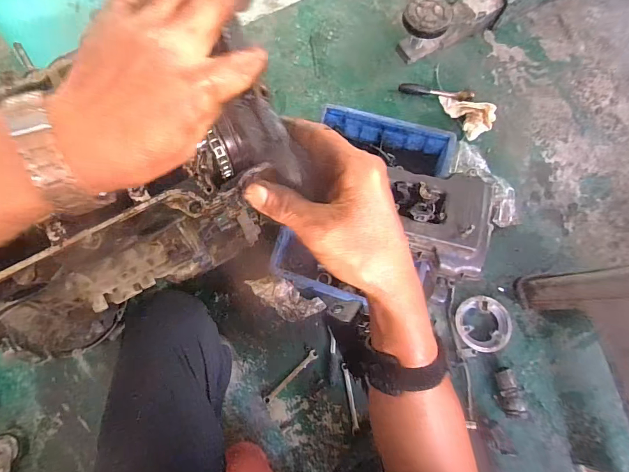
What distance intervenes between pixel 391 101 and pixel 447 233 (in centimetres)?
47.1

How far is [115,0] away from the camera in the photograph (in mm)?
187

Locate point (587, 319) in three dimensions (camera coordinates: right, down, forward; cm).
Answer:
(53.4, 16.8, 77.0)

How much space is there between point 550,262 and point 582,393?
292mm

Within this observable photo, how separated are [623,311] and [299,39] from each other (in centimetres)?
97.5

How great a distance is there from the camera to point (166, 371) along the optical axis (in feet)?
2.592

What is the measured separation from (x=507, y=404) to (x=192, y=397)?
67.8cm

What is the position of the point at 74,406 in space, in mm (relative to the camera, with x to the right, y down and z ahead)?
(-529, 375, 740)

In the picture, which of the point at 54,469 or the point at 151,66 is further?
the point at 54,469

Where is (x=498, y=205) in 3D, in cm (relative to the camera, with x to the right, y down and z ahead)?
(40.8, -6.5, 86.9)

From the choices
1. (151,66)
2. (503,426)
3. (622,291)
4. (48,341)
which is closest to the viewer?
(151,66)

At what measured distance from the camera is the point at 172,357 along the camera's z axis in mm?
796

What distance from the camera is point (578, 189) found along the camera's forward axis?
96.8cm

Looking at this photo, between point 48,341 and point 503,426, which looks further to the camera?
point 503,426

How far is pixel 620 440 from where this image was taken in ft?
2.505

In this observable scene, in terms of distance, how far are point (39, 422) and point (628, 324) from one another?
3.827 ft

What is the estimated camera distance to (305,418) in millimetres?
778

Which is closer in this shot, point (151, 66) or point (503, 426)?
point (151, 66)

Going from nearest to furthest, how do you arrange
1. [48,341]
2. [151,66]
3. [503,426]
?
[151,66] < [48,341] < [503,426]

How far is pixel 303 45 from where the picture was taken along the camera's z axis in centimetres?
106.0

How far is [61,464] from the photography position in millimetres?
707

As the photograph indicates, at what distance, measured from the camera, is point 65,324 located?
61.0 centimetres

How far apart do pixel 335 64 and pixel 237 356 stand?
0.829 m
